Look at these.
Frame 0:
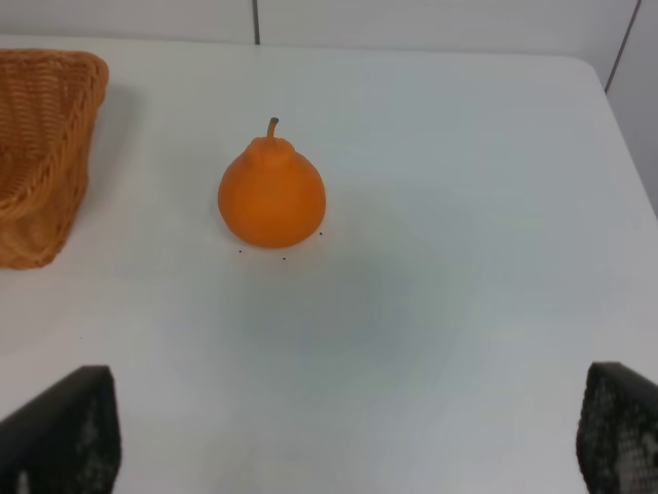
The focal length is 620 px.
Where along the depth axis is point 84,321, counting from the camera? Depth: 45.3 cm.
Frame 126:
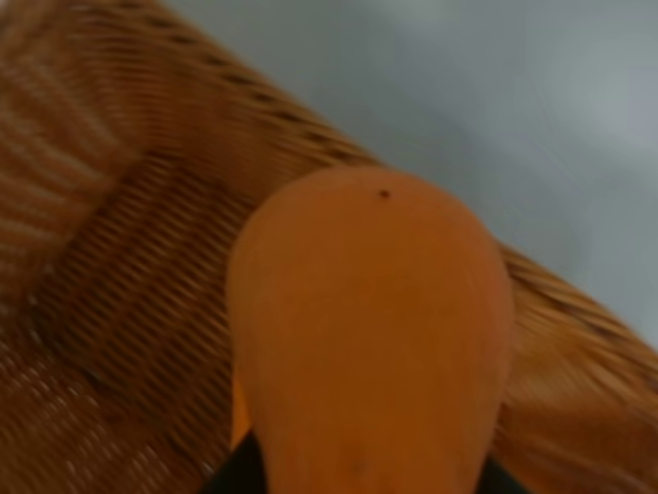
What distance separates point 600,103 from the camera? The camera is 30.9 cm from point 600,103.
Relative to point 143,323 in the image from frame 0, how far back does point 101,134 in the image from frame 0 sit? Roughly 13.7 cm.
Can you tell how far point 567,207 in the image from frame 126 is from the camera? About 30.4 cm from the camera.
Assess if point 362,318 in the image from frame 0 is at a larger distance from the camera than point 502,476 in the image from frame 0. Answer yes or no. yes
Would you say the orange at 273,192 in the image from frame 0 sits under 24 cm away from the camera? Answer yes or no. no
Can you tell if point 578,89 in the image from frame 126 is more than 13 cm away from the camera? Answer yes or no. yes
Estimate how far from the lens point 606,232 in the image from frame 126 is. About 30.2 cm.
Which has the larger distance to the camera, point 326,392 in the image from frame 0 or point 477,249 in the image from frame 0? It's point 477,249 in the image from frame 0.
